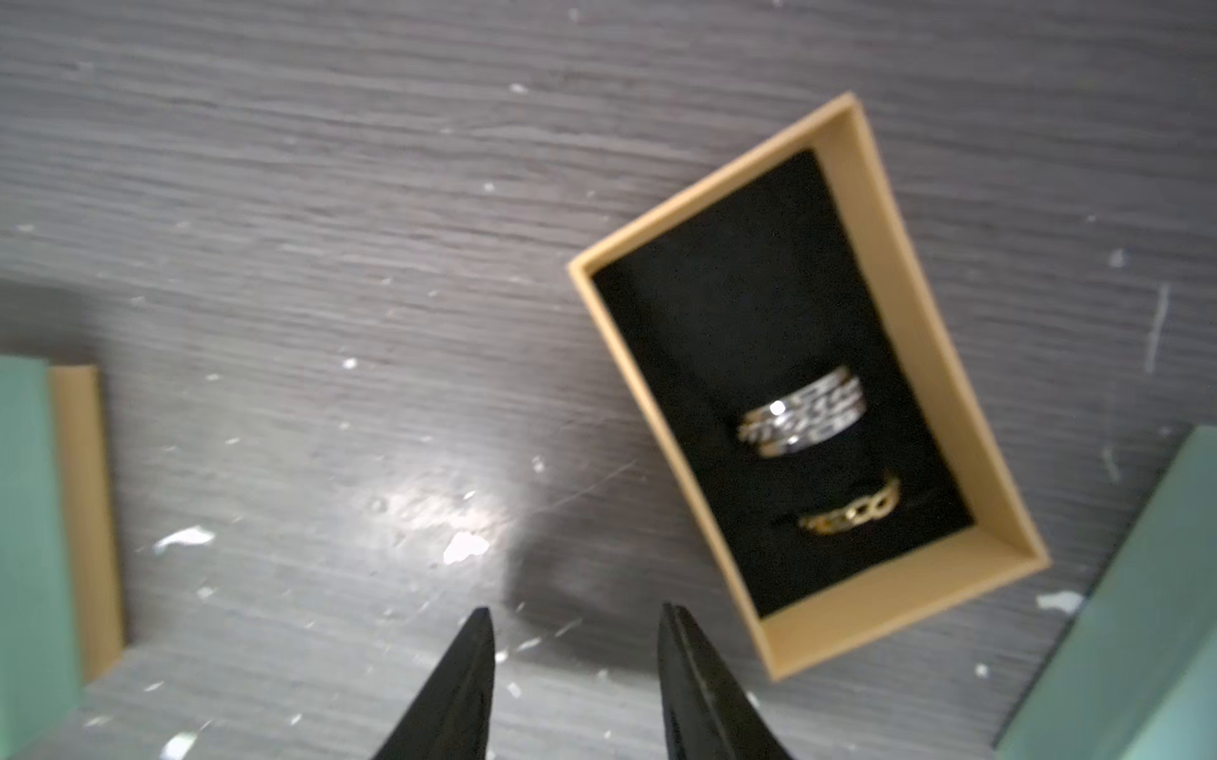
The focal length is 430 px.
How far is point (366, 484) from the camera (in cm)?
10.5
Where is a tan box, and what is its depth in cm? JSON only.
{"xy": [991, 552], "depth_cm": 8.9}
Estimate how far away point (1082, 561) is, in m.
0.091
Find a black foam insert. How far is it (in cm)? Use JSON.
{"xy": [741, 307], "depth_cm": 9.0}
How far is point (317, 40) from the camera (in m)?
0.091
